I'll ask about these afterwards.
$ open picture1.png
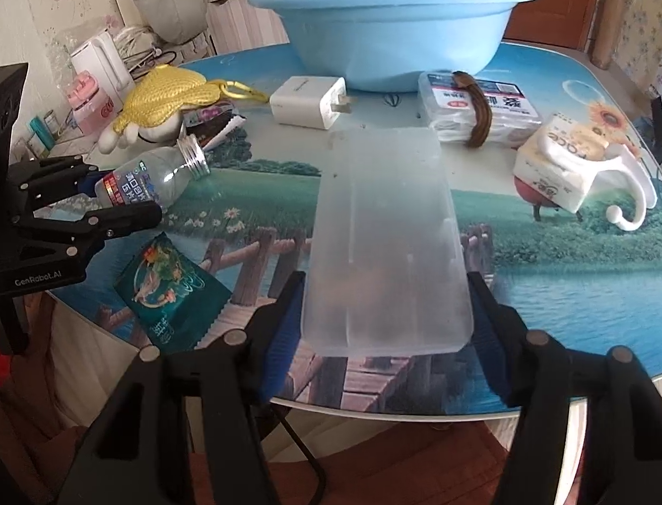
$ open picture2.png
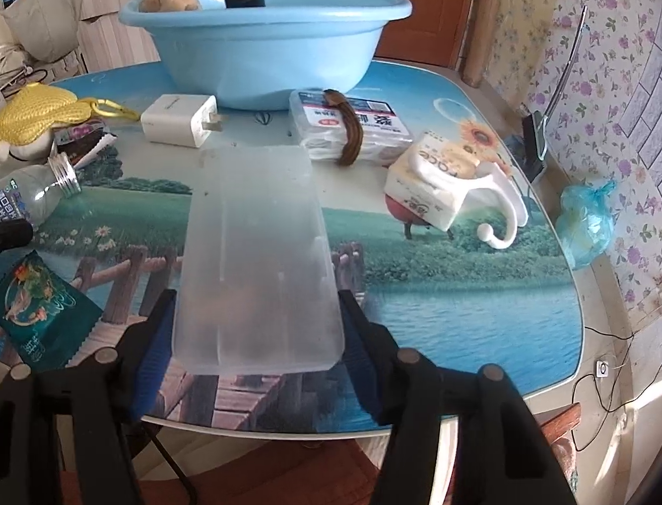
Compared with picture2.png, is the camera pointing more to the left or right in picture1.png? left
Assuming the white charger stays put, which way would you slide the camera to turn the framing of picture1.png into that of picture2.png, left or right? right
